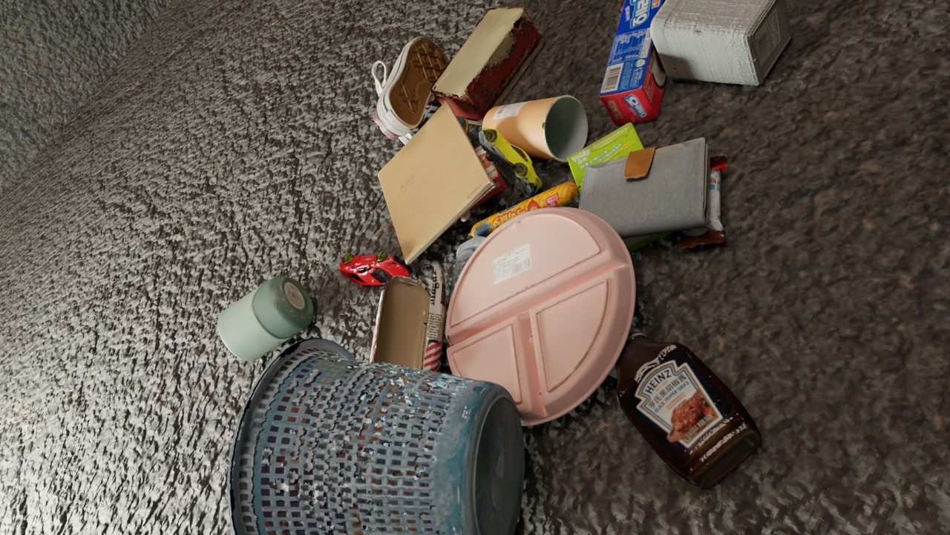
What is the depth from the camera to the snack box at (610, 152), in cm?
74.6
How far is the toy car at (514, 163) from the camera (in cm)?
83.4
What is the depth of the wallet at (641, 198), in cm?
68.7
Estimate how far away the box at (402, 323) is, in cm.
76.7
